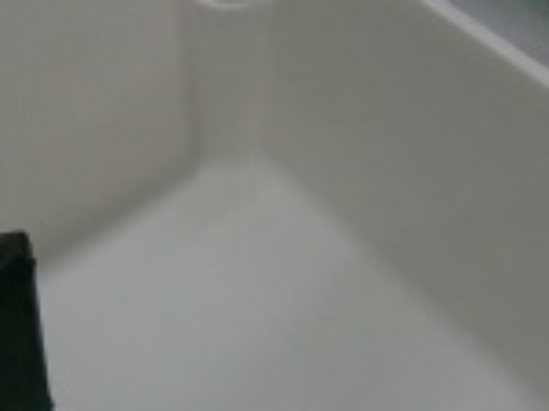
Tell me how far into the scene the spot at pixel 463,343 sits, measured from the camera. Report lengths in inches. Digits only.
7.8
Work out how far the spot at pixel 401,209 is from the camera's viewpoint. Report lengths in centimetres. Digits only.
19.5
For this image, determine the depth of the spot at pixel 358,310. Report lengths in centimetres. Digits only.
20.5
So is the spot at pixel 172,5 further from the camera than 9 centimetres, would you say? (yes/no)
yes
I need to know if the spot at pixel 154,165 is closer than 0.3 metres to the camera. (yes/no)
yes
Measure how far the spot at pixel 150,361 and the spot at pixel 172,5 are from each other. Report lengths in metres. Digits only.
0.088
